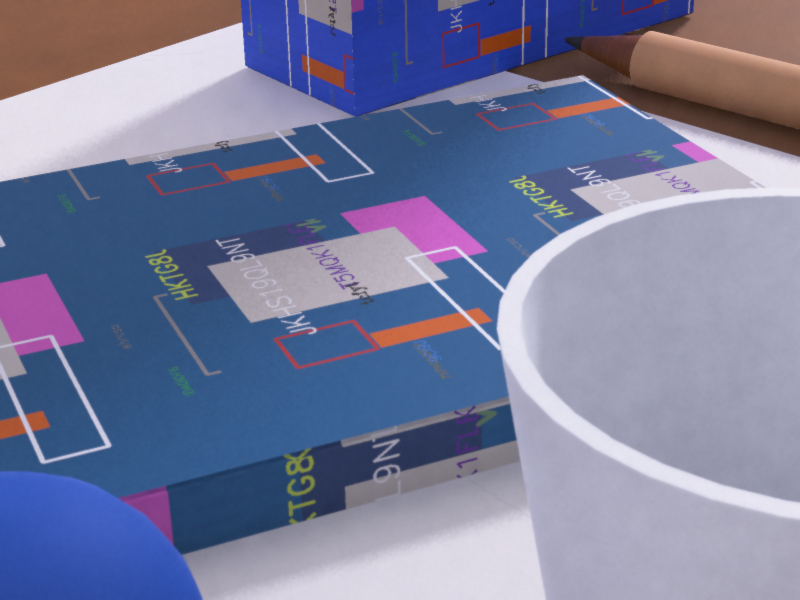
[request] What depth would a depth sensor at the camera report for pixel x=37, y=337, in centimetres? Digits only.
[reply] 33.7
[request] What depth would a depth sensor at the camera report for pixel x=548, y=473, in centimetres? Digits only.
[reply] 19.5
[request] What depth would a depth sensor at the camera report for pixel x=649, y=164, in centimetres? Digits only.
[reply] 41.2
[request] What depth would a depth sensor at the camera report for pixel x=514, y=247, in centimetres? Digits only.
[reply] 37.0
[request] What depth would a depth sensor at the camera report for pixel x=754, y=545, in centimetres? Digits only.
[reply] 17.3
[request] What depth would a depth sensor at the camera report for pixel x=52, y=517, in centimetres? Digits only.
[reply] 21.1
[request] Let me know the depth of pixel x=780, y=598. I need it in centimetres. Digits only.
[reply] 17.6
[request] What's the straight distance from pixel x=649, y=164 over to pixel x=548, y=473, in centimetres? Digits only.
[reply] 22.9
